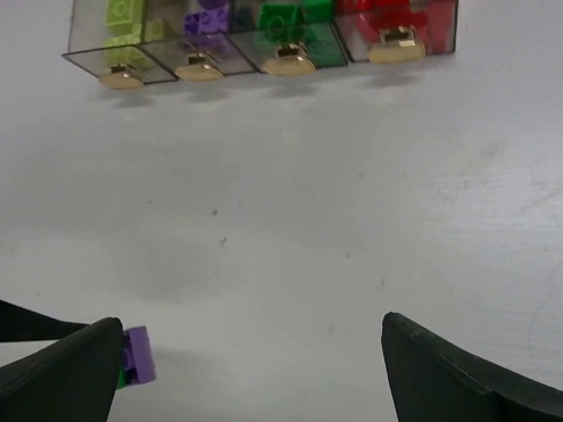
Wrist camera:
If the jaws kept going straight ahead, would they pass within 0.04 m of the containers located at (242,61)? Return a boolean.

false

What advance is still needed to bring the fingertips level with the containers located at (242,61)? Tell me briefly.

0.288 m from the fingertips.

